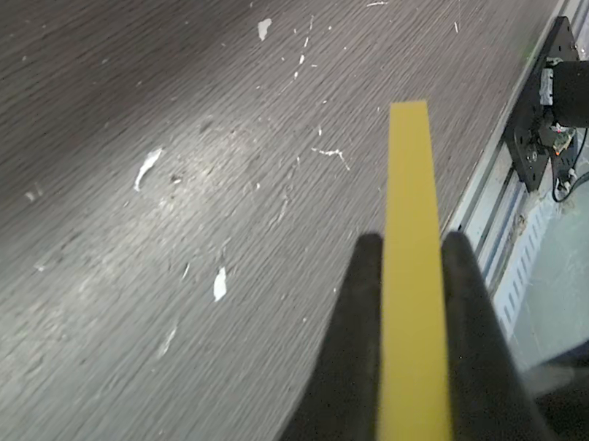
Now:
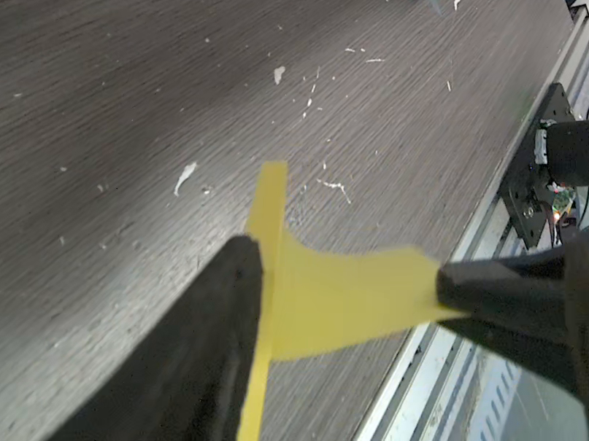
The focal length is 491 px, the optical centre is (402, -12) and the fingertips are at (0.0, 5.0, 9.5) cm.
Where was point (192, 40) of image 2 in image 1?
out of view
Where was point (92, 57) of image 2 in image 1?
[5, 24]
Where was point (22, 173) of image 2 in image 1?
out of view
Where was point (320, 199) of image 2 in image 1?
[316, 170]
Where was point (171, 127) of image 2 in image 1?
[125, 107]
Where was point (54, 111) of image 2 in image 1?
out of view
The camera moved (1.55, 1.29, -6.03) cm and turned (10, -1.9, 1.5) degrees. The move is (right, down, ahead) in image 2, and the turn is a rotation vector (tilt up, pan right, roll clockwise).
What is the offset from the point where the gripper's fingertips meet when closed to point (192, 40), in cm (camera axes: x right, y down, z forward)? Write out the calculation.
Match in image 1: out of view, so can't triangulate
Estimated depth ≈ 25.6 cm
Right of the camera = (x - centre x) × depth / focal length = (192 - 402) × 25.6 / 491 = -10.9 cm
Down from the camera = (y - centre y) × depth / focal length = (40 - (-12)) × 25.6 / 491 = 2.7 cm
From the fingertips = (right, down, depth) - fingertips = (-10.9, 2.7, 25.6) - (0.0, 5.0, 9.5) = (-10.9, -2.3, 16.1) cm
Between the fingers? no
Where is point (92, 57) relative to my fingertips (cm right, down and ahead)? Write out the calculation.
Match in image 1: (5, 24)
Lens distortion: small
Without the rotation = (5, 24) rotated by (-10, 1.9, -1.5) degrees = (22, 120)
Shift in x = 22 - 92 = -70 px
Pixels from centre = 22 - 402 = -380 px
Depth = (focal length × move right - pixels from centre × move ahead) / shift = (491 × 1.55 - (-380) × (-6.03)) / (-70) = (761.05 - 2291.4) / (-70) = -1530.35 / (-70) = 21.9 cm
Right of the camera ≈ -13.9 cm
Down from the camera ≈ 2.9 cm
From the fingertips = (right, down, depth) - fingertips = (-13.9, 2.9, 21.9) - (0.0, 5.0, 9.5) = (-13.9, -2.1, 12.4) cm
Between the fingers? no
